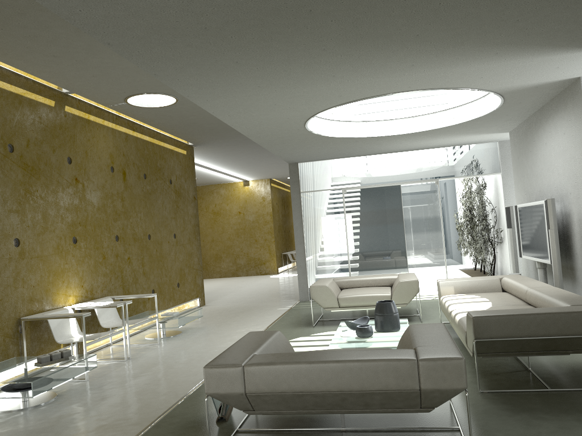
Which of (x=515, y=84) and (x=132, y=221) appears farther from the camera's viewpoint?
(x=132, y=221)

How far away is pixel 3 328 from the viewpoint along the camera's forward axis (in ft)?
16.4

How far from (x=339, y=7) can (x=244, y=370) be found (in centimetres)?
230

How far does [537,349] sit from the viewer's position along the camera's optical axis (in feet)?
12.6

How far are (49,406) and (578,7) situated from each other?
5.15 metres

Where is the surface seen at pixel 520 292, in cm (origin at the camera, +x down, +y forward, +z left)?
(77, 521, -237)

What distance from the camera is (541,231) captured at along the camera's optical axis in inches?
247

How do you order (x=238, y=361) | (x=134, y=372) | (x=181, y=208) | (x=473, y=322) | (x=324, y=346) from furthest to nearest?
(x=181, y=208) → (x=324, y=346) → (x=134, y=372) → (x=473, y=322) → (x=238, y=361)

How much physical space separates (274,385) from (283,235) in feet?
52.1

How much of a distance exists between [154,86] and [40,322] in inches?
122

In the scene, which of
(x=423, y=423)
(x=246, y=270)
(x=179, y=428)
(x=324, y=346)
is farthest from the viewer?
(x=246, y=270)

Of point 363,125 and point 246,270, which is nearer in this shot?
point 363,125

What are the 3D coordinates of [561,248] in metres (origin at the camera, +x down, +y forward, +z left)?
(0.38, 6.30, -3.38)

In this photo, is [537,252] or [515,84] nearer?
[515,84]

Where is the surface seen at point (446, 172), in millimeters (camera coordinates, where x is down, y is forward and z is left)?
(-836, 9320, -2874)

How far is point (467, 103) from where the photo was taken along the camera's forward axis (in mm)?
7033

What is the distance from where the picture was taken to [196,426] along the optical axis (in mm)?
3572

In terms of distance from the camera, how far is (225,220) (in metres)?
17.6

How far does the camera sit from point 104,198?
7.01m

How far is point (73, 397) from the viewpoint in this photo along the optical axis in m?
4.54

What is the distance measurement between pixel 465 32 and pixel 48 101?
15.6 ft

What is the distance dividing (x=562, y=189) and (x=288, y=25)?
436 centimetres

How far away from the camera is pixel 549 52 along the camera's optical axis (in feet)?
14.4
